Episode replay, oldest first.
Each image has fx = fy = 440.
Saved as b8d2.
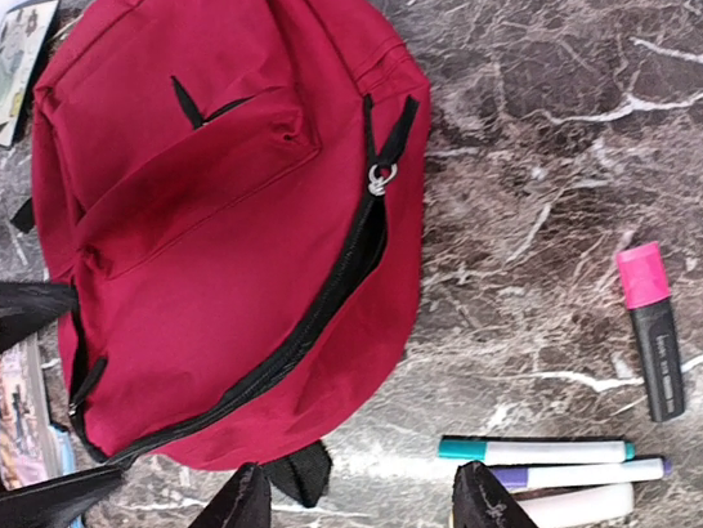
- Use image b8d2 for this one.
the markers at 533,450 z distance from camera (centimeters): 23.5
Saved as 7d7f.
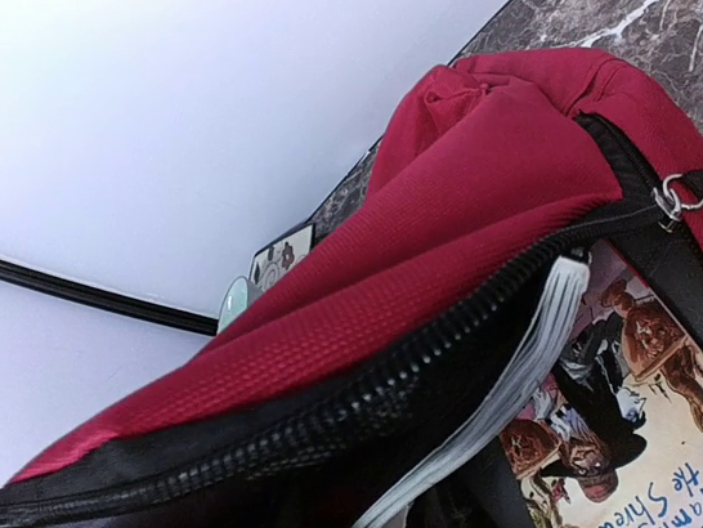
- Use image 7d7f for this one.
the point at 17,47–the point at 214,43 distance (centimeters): 25.8
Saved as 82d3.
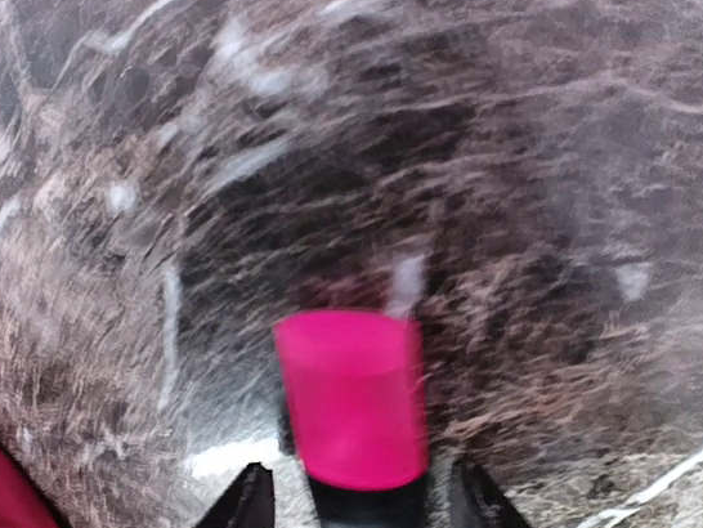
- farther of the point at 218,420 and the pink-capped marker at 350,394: point at 218,420
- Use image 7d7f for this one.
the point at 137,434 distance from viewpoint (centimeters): 6.4
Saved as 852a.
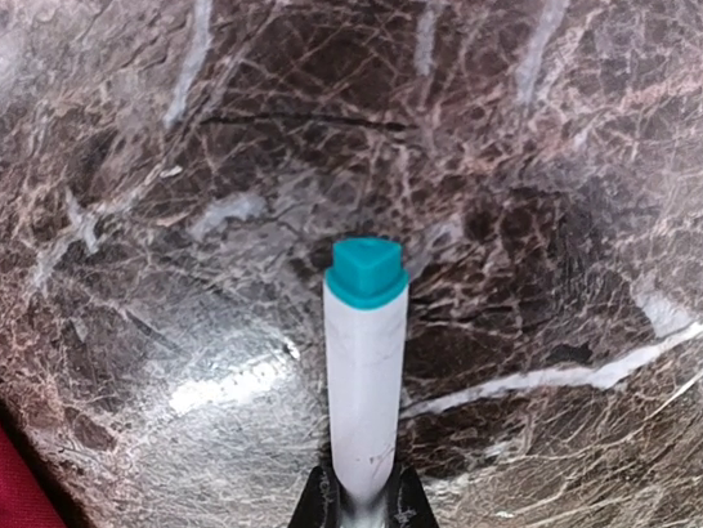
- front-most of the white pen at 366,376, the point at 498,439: white pen at 366,376
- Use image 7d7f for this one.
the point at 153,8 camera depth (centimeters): 39.2
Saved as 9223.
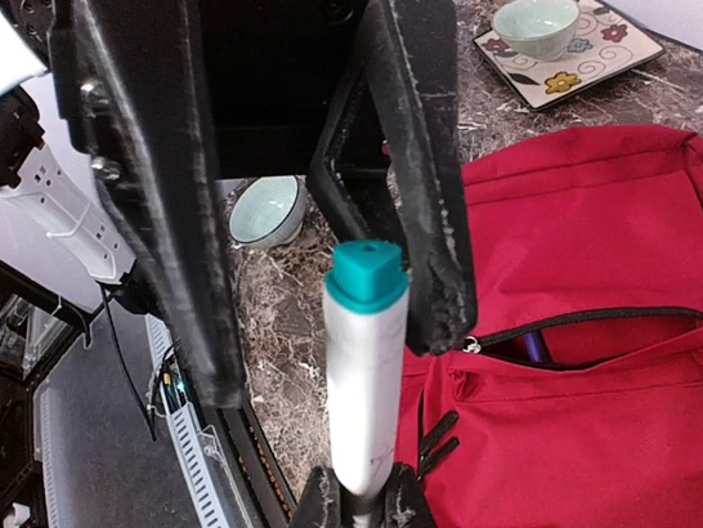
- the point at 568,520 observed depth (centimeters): 24.3
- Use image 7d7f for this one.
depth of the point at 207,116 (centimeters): 51.9
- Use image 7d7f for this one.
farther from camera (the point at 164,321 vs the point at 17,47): point at 164,321
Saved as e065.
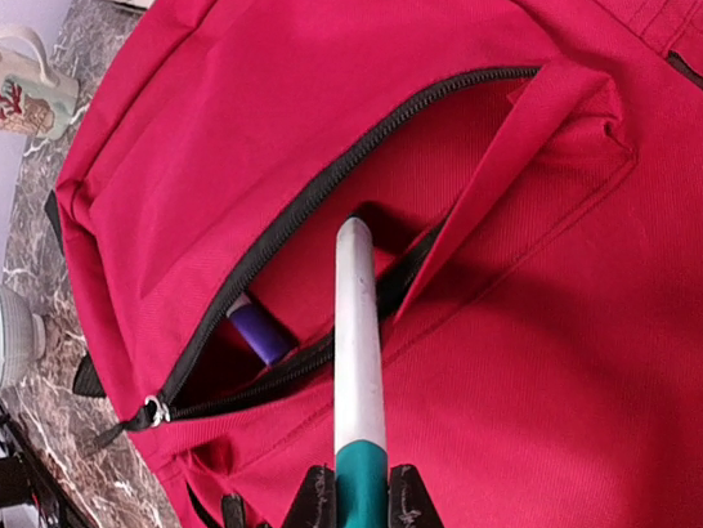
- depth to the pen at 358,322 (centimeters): 12.2
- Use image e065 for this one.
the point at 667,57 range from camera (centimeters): 12.2
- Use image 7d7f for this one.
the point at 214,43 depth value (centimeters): 44.0
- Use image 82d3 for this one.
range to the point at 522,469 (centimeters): 9.1
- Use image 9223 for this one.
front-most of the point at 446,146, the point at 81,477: point at 446,146
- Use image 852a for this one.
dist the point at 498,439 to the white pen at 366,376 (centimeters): 4.2
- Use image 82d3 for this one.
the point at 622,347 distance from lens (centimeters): 7.8
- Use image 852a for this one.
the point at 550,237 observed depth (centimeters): 6.8
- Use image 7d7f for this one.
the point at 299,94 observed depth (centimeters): 51.0
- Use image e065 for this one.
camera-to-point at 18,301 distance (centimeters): 35.1
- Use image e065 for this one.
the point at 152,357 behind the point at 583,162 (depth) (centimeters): 3.7
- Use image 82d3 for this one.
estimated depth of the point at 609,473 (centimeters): 8.7
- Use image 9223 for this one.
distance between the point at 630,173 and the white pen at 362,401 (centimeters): 39.0
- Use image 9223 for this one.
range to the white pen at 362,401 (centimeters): 6.8
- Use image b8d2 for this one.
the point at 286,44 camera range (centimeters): 27.1
